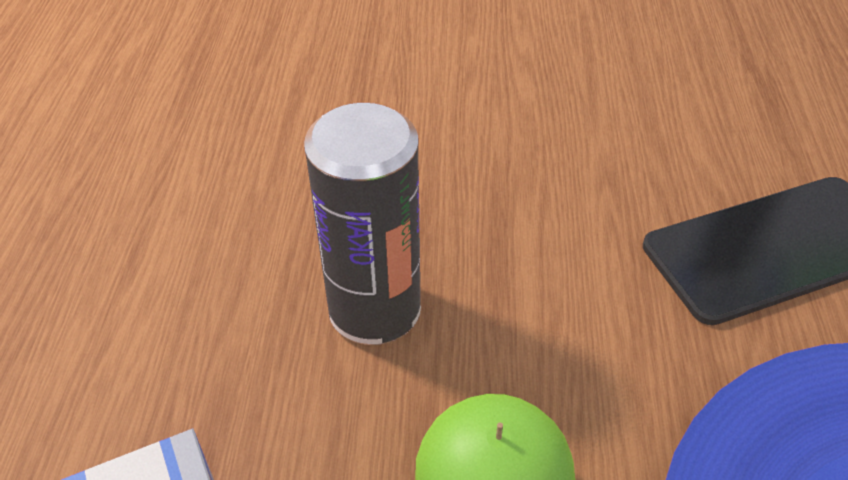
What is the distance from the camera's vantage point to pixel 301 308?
493mm

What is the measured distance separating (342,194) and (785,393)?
0.820ft

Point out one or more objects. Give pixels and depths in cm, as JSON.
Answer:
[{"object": "phone", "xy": [756, 251], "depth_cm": 51.0}]

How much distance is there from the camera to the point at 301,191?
559 mm

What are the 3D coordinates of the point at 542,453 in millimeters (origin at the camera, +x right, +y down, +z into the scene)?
(50, 91, 361)

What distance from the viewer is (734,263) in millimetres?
503

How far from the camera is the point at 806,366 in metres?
0.447

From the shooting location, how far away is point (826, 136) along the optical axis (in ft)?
1.946

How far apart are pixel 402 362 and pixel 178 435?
0.470ft

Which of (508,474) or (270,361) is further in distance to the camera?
(270,361)

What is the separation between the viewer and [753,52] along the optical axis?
66.1cm

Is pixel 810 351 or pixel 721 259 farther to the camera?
pixel 721 259

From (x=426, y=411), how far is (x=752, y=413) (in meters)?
0.166

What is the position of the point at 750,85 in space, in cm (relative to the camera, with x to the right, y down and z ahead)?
(24.3, -11.5, 63.3)

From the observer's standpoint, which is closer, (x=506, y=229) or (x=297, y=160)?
(x=506, y=229)

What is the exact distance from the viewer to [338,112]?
1.322ft

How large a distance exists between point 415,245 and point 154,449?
159 millimetres

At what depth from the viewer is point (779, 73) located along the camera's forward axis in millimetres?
642
